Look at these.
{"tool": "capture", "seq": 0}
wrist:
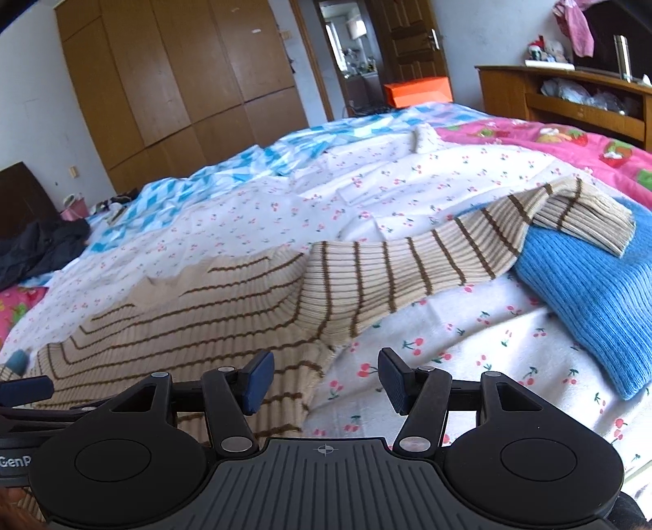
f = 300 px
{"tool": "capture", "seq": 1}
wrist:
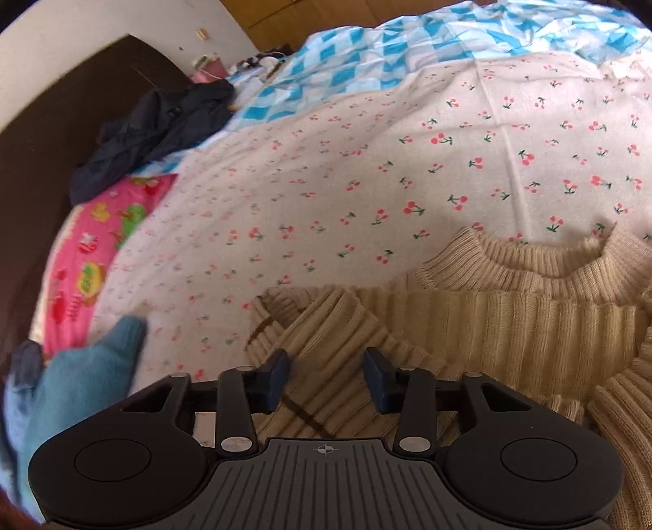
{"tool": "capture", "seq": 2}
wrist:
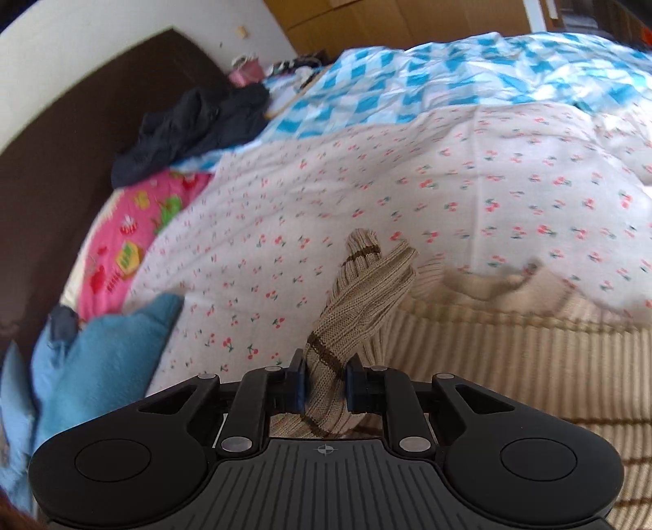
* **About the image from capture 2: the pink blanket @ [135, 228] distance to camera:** 22.2 inches.
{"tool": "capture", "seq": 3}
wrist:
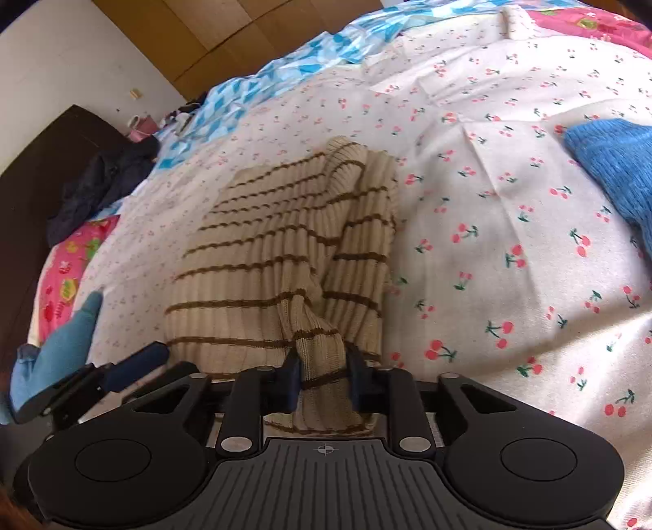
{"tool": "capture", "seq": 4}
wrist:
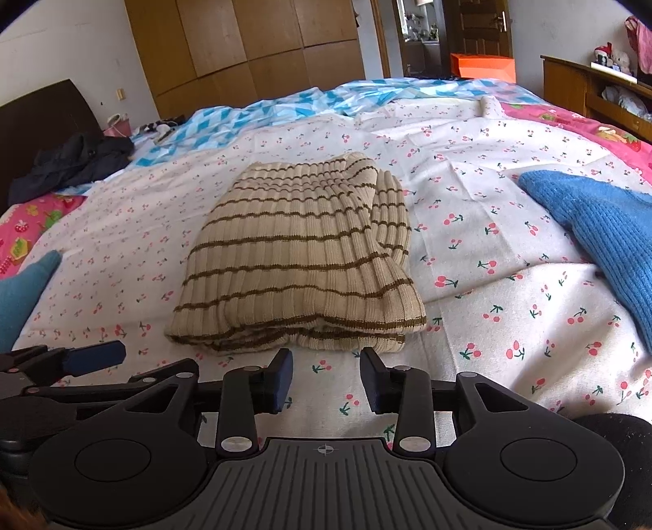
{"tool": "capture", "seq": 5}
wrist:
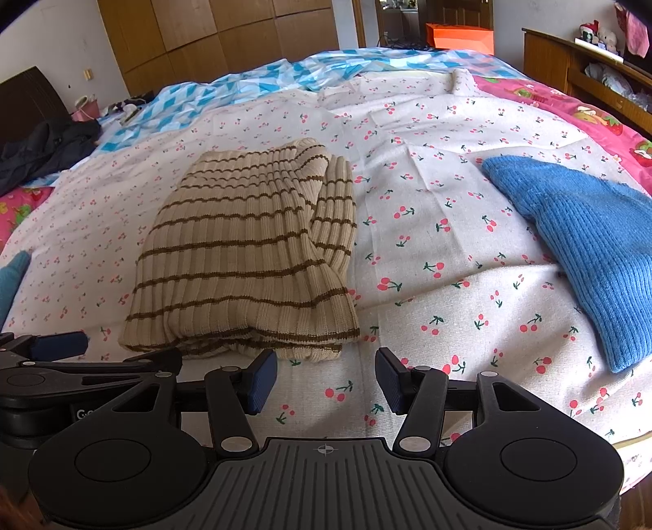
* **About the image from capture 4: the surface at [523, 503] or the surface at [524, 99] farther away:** The surface at [524, 99].
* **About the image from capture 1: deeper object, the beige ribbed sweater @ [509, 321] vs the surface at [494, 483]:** The beige ribbed sweater @ [509, 321].
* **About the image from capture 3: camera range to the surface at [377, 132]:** 11.8 inches.
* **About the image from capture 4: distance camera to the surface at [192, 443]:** 2.1 inches.
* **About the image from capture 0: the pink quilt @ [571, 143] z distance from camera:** 14.3 inches.
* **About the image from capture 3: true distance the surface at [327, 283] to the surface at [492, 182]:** 5.3 inches.
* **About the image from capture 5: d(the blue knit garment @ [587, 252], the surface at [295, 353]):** 8.9 inches.
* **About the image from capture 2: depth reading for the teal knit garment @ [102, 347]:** 14.2 inches.
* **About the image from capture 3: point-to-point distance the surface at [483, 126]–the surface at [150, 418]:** 10.6 inches.
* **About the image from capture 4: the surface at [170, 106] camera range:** 75.8 inches.
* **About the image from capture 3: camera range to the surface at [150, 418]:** 2.4 inches.
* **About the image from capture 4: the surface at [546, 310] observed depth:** 6.8 inches.
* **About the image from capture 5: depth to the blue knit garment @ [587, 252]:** 6.4 inches.
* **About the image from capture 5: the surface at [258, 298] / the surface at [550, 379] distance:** 7.7 inches.
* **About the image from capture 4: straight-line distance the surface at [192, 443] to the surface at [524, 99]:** 38.6 inches.
